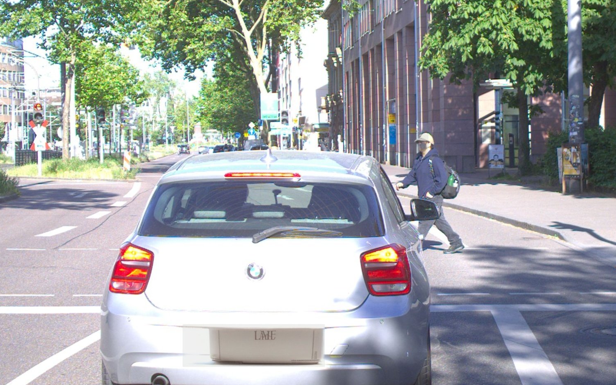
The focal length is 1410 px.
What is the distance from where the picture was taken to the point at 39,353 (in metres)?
9.79

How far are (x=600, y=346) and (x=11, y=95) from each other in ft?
105

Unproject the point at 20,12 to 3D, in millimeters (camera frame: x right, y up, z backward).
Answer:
(-13009, 8069, -63871)

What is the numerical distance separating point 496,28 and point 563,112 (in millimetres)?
23046

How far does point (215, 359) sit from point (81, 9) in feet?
187

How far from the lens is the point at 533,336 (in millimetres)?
10779

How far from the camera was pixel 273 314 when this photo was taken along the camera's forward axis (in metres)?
7.44

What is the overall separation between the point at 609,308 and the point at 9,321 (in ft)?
17.3

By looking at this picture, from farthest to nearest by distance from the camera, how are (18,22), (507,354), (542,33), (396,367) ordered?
(18,22) > (542,33) > (507,354) > (396,367)

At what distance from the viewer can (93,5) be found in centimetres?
6205

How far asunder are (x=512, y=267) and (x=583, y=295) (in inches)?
126

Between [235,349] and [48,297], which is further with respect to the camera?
[48,297]

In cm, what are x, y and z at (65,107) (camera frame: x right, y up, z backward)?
(-1023, 354, -5945)

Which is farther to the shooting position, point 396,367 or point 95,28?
point 95,28

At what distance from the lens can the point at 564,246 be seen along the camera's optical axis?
66.3 ft

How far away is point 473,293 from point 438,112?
5381 cm

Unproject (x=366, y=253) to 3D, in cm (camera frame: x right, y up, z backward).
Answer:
(29, -30, -701)

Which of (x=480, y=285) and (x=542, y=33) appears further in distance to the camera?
(x=542, y=33)

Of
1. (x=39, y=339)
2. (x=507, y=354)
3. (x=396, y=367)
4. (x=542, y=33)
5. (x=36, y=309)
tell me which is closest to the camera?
(x=396, y=367)

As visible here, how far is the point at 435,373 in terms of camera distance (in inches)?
338

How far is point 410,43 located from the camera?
251 ft

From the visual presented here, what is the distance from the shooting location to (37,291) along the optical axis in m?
14.1

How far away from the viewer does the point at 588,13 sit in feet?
116
